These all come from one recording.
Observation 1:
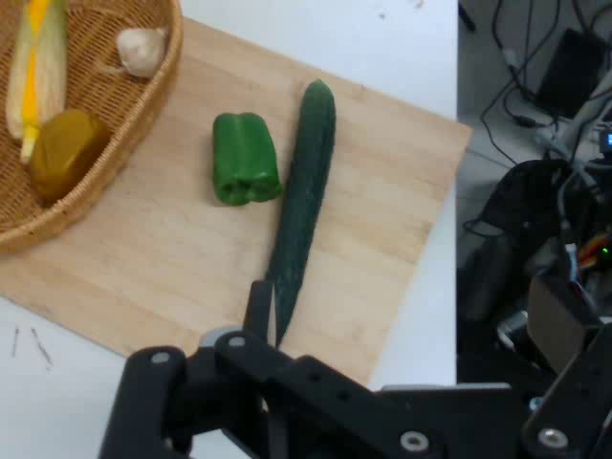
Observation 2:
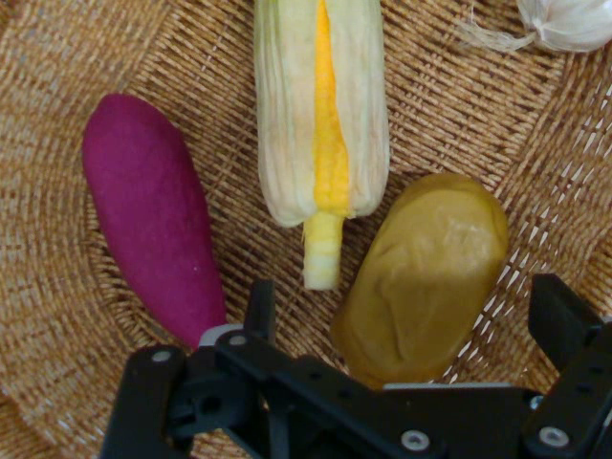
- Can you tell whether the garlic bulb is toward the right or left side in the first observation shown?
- Left.
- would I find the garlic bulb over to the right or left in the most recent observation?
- Right.
